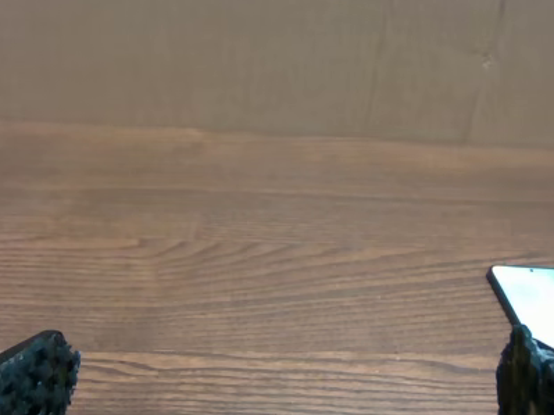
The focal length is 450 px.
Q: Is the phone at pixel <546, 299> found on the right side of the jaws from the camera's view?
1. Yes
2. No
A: 1.
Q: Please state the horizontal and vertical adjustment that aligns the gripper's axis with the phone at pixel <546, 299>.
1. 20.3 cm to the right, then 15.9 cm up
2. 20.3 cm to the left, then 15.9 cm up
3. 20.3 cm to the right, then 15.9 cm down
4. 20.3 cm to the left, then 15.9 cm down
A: 3.
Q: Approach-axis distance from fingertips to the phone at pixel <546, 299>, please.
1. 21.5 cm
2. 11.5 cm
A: 1.
